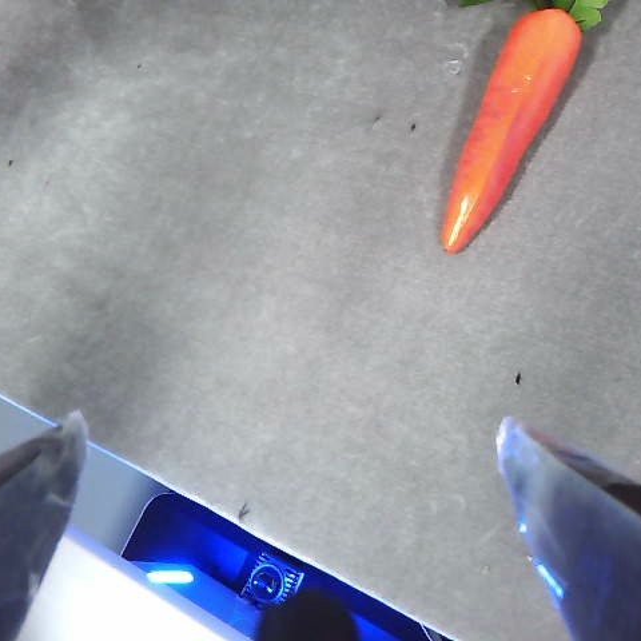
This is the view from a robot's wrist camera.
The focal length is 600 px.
Prompt: Give me the in-plane correction for aiming the gripper at the carrot seen at (510, 122).
Response: right 114 mm and up 54 mm

Prompt: How far must I push the gripper forward so the fingertips line up with the carrot seen at (510, 122)?
Response: 223 mm

